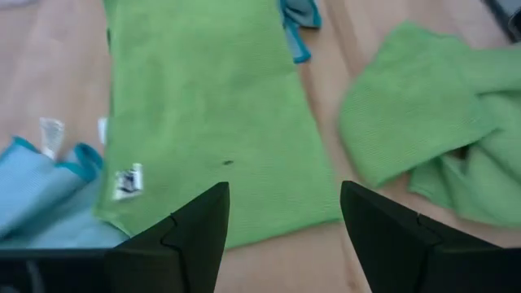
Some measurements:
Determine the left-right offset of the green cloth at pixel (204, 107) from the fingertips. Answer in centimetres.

Just about 6.7 cm to the left.

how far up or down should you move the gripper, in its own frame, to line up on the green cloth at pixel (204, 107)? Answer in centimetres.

Estimate: 0.6 cm up.

